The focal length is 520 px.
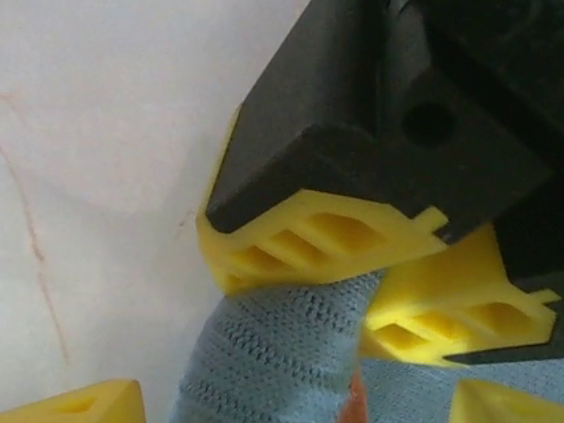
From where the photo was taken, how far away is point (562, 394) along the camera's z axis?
0.146m

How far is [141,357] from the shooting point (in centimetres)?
12.4

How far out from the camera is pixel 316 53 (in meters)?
0.070

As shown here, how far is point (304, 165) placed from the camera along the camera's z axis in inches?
2.44

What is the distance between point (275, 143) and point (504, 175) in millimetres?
27

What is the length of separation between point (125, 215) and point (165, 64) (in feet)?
0.146

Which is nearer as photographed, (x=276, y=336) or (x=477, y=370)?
(x=276, y=336)

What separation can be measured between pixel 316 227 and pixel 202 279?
68mm

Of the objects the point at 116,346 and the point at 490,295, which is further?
the point at 116,346

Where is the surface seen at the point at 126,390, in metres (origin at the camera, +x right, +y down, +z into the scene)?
(-0.026, 0.030, 0.086)

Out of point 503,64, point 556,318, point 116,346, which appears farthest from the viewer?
point 116,346

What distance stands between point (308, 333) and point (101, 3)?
0.110m

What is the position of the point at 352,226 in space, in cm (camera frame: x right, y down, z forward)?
(1.0, 0.2, 7.2)

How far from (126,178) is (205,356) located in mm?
59

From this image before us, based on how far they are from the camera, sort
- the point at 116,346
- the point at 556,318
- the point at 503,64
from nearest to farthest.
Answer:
1. the point at 503,64
2. the point at 556,318
3. the point at 116,346

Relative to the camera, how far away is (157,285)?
129 mm

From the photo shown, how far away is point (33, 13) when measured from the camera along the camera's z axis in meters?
0.137

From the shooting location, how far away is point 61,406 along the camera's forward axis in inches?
3.13

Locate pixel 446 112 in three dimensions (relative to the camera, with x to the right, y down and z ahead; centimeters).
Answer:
(1.7, -1.0, 5.3)

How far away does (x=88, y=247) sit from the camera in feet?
0.415

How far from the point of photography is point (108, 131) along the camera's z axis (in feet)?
0.444

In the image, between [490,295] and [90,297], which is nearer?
[490,295]

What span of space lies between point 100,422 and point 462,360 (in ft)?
0.207
